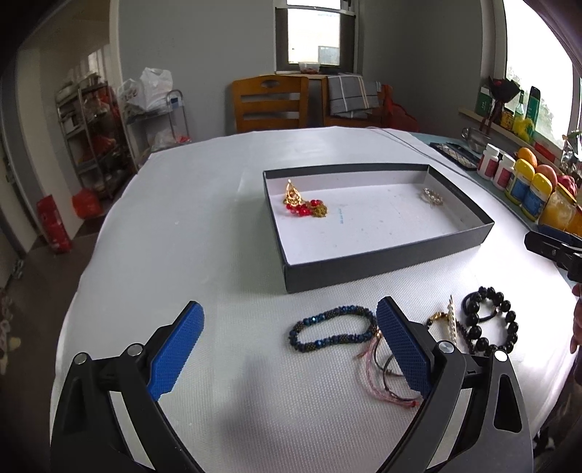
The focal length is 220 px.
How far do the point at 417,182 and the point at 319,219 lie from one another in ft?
0.725

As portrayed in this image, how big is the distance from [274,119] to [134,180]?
92.1cm

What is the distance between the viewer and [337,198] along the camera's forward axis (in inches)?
12.06

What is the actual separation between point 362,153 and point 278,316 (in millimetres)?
398

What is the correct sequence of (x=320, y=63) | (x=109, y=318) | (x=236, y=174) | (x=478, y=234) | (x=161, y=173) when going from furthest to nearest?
(x=320, y=63), (x=161, y=173), (x=236, y=174), (x=478, y=234), (x=109, y=318)

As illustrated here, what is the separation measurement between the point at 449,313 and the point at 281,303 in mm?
161

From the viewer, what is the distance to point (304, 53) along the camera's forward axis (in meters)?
1.000

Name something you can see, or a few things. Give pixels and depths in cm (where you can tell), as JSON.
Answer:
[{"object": "shallow dark box", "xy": [386, 269], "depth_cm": 20.7}, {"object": "pearl hairpin", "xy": [452, 320], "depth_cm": 15.8}, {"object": "blue bead bracelet", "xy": [331, 328]}, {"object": "black bead bracelet", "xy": [491, 324]}, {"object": "round pearl clip", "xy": [432, 197], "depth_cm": 29.9}]

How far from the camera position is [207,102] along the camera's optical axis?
1011mm

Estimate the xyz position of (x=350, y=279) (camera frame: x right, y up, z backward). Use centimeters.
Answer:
(5.6, -3.7, -20.5)

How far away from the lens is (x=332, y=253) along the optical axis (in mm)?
232

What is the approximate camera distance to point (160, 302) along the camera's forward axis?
19.0 centimetres

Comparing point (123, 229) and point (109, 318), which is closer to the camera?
point (109, 318)

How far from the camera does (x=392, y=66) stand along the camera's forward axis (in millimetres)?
984

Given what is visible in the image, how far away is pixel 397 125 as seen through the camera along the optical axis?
1035 mm

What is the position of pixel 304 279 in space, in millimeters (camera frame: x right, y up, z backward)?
(11, -33, -187)

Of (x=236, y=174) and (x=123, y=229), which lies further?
(x=236, y=174)

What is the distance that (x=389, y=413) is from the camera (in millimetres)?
116
